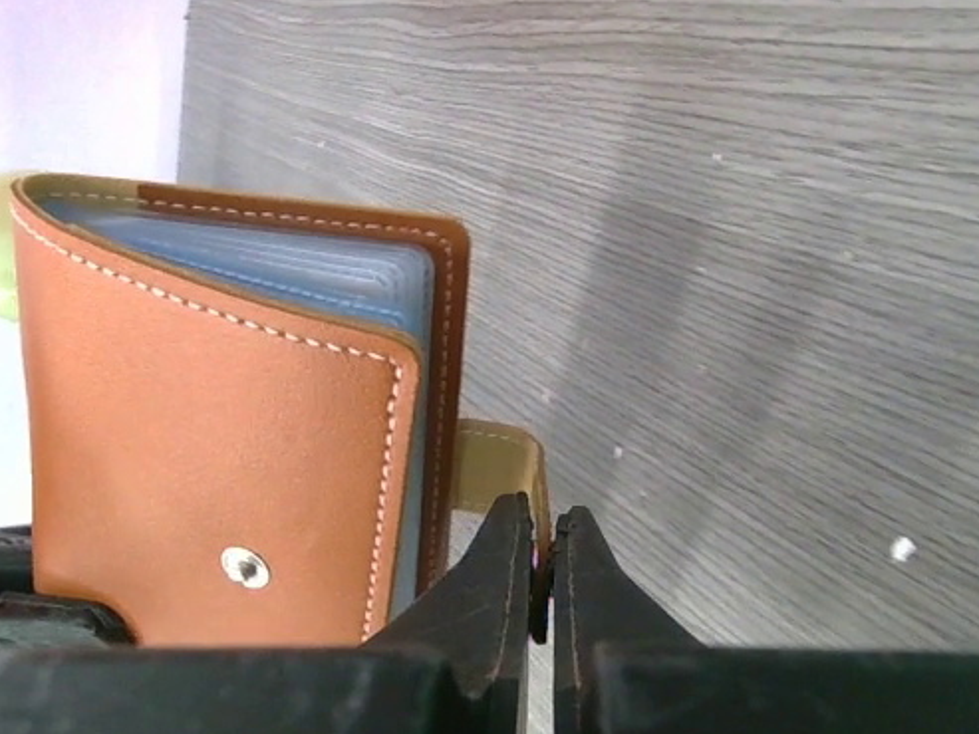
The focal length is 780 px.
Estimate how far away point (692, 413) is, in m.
0.188
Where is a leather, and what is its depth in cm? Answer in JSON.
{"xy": [209, 417], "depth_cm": 12.5}
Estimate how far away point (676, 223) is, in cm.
19.0
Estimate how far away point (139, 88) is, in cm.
57.8
